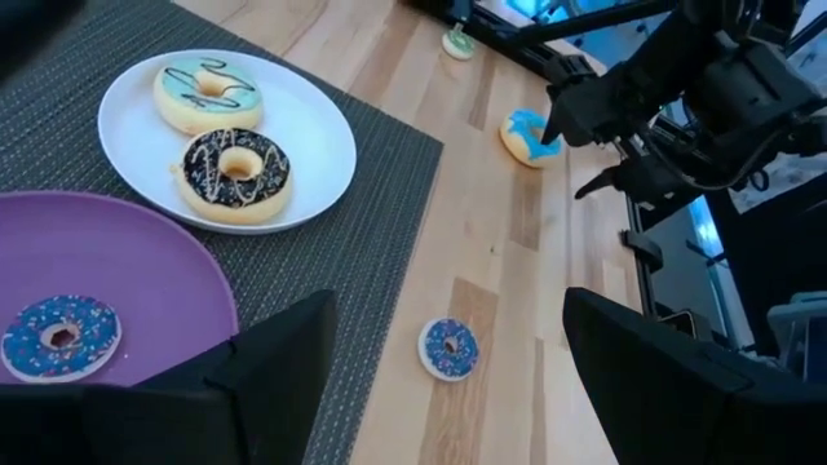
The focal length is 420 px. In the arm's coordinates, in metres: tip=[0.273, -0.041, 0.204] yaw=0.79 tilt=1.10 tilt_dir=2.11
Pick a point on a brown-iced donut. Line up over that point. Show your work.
Brown-iced donut: at (233, 173)
Spot straight below the gripper: below the picture
Offset right in the picture: about -0.085 m
Offset up in the picture: about 0.185 m
Picture right, in the arm's axes = (cos(yaw), sin(yaw)) = (cos(0.79), sin(0.79)) = (0.704, 0.710)
Picture up, in the arm's axes = (-sin(yaw), cos(yaw)) = (-0.710, 0.704)
Move = offset right * picture right + offset up * picture up = -0.085 * (0.704, 0.710) + 0.185 * (-0.710, 0.704) = (-0.191, 0.070) m
New position = tip + move = (0.273, -0.041) + (-0.191, 0.070) = (0.082, 0.029) m
Length of the move = sqrt((-0.191)^2 + 0.070^2) = 0.203 m
Lined up before the move (within 0.02 m)? 0.203 >= 0.02, so no
